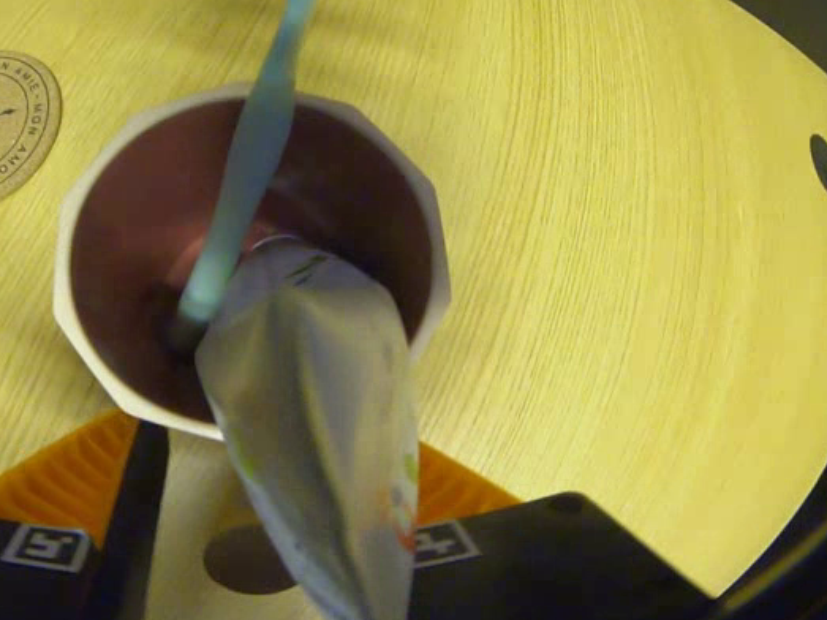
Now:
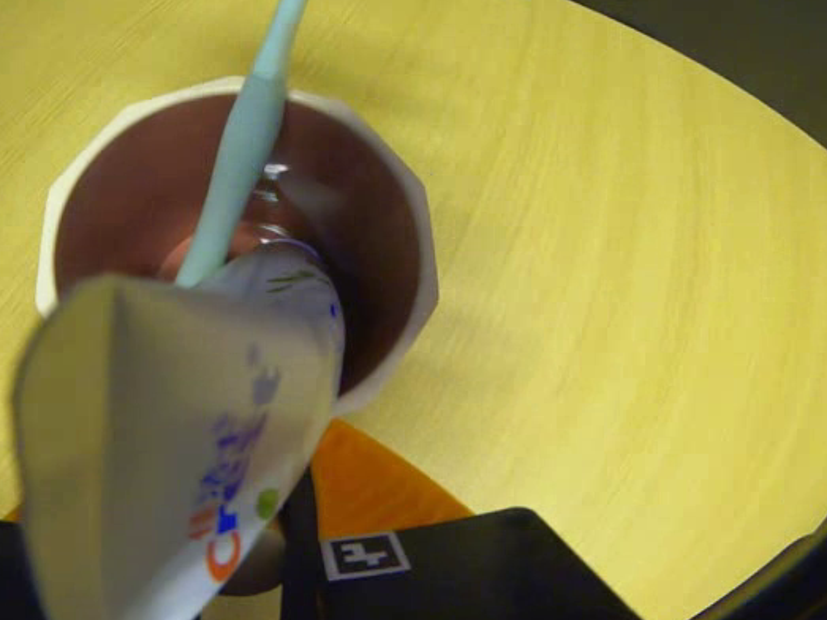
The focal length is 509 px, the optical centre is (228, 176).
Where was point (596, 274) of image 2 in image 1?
[404, 84]
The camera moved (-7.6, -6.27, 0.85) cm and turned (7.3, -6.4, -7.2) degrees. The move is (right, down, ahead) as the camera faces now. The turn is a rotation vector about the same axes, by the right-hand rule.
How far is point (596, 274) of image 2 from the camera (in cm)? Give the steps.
Same point in image 1: (404, 84)
Lens distortion: too large to triangulate
Estimated depth ≈ 19.9 cm
